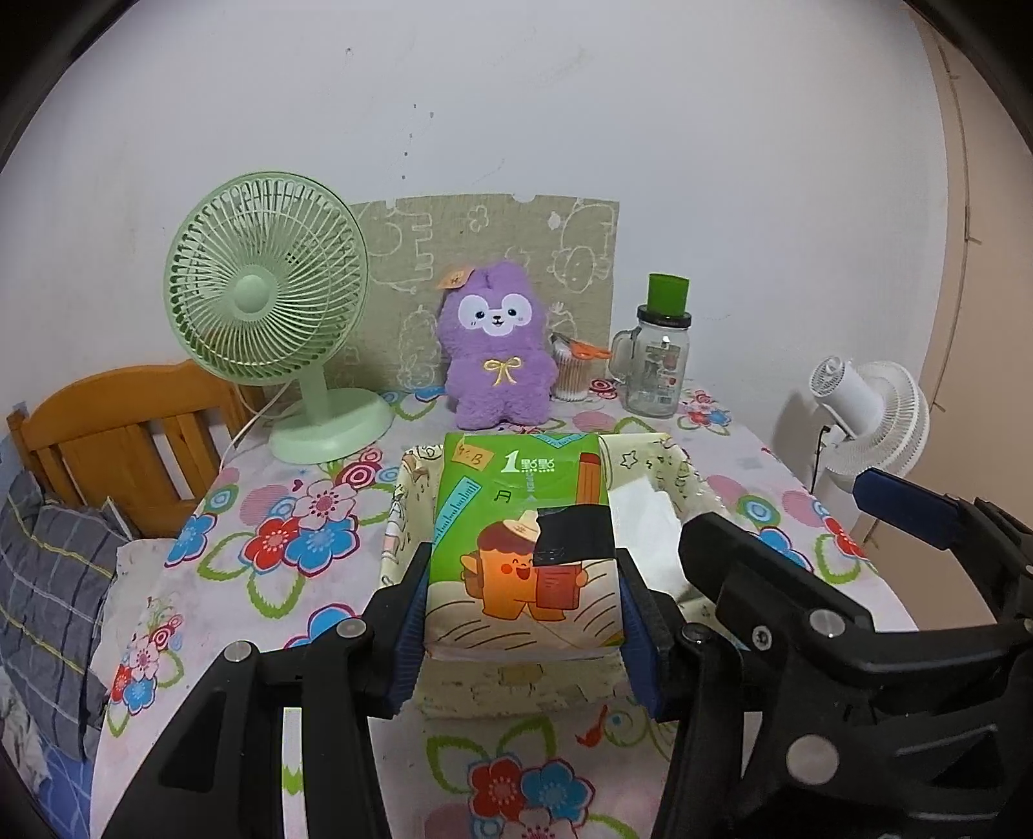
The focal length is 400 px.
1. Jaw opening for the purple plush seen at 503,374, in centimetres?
About 12.0 cm across.
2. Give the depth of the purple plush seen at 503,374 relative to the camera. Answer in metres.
Roughly 0.458 m from the viewpoint.
